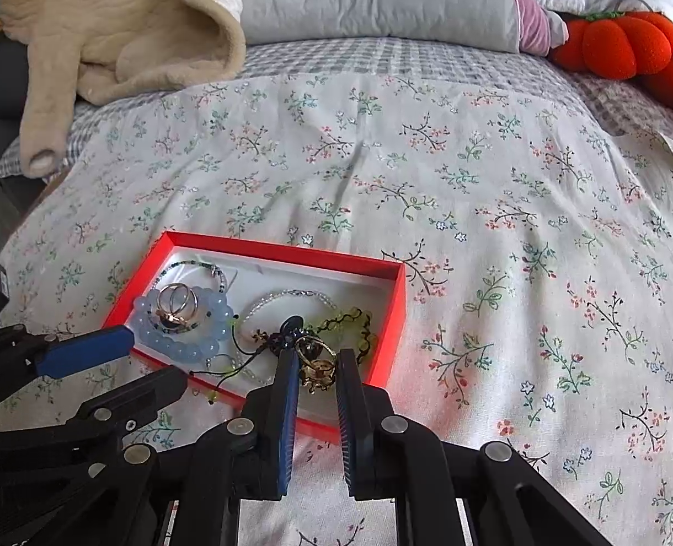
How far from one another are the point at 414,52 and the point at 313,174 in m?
0.376

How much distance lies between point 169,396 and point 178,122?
0.471 m

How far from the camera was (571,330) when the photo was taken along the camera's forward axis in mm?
196

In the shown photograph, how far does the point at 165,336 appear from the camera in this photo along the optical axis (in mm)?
192

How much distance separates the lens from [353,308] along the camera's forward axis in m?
0.183

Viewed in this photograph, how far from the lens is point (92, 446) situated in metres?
0.084

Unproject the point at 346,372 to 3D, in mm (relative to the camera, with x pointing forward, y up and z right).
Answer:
(102, -31, 3)

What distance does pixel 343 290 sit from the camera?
0.192m

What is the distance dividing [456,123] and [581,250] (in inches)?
8.10

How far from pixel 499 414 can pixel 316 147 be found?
33.2 cm

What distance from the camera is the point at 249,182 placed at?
1.179 ft

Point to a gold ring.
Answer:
[312, 366]

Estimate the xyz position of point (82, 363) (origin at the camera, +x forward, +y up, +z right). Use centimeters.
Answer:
(13.7, -4.8, -13.4)

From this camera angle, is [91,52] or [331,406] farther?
[91,52]

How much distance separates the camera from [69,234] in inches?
13.17

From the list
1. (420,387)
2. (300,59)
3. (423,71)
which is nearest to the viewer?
(420,387)

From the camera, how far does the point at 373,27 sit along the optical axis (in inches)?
21.44

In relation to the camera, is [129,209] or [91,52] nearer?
[129,209]
